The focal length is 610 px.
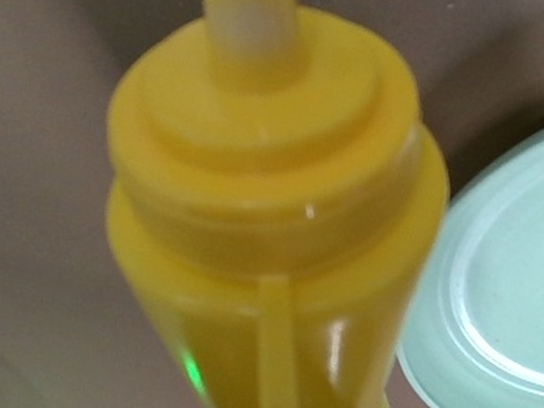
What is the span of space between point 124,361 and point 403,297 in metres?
0.231

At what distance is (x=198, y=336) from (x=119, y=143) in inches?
1.40

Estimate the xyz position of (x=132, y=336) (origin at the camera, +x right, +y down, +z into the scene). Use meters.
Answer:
(-0.065, 0.062, 0.292)

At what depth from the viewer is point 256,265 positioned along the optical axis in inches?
4.02

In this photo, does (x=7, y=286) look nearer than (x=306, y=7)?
No

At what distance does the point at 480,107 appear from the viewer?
0.608 ft

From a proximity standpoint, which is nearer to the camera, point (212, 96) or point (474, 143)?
point (212, 96)

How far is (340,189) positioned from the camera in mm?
99

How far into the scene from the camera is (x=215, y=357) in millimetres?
105

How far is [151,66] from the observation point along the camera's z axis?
119 millimetres

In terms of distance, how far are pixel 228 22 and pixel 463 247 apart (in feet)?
0.430

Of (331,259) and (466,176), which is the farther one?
(466,176)

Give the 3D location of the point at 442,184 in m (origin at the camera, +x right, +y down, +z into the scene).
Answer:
(0.032, -0.004, 0.111)

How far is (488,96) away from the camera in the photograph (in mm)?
182

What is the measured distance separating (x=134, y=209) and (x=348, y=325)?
41 millimetres

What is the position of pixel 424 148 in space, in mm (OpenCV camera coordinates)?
(28, -10, 111)

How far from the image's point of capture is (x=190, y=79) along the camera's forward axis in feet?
0.371

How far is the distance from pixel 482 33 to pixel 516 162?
3.9 cm

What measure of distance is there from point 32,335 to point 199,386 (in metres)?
0.215

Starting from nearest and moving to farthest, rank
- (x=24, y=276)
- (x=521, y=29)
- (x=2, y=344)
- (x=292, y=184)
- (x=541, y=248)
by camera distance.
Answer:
(x=292, y=184) → (x=521, y=29) → (x=541, y=248) → (x=24, y=276) → (x=2, y=344)

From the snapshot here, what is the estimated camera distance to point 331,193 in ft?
0.322

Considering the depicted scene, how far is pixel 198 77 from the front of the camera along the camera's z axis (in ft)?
0.371

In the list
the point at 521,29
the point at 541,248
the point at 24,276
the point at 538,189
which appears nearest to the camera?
the point at 521,29
